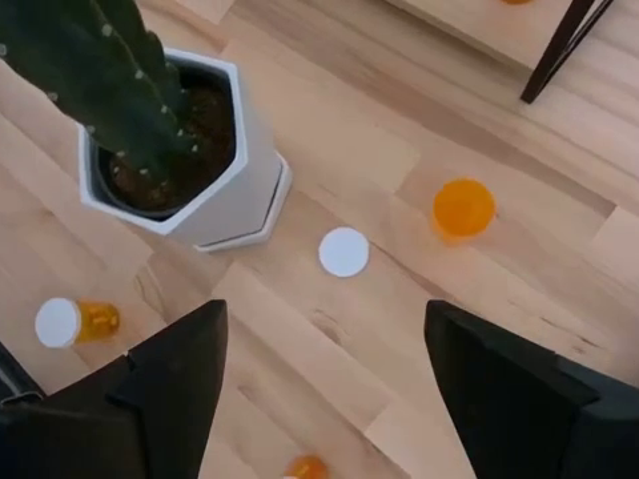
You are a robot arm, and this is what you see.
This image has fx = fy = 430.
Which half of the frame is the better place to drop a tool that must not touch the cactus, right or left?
right

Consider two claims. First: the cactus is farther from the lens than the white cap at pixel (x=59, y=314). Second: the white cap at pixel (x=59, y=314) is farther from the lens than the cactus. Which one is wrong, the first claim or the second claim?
the first claim

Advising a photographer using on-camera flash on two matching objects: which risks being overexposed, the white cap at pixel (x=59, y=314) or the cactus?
the cactus

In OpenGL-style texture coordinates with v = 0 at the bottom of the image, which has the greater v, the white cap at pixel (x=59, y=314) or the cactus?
the cactus

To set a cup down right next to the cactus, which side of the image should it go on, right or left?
left

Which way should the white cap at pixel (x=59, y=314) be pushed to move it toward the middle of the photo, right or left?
right

